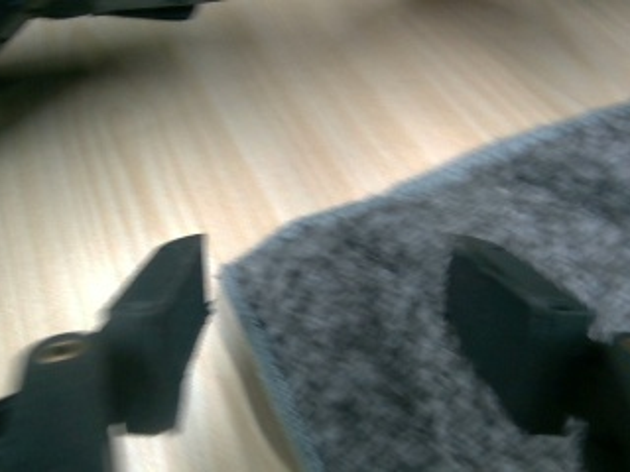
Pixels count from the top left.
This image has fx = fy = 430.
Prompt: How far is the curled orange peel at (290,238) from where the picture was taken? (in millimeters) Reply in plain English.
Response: I don't see a curled orange peel.

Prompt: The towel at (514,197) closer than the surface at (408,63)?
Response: yes

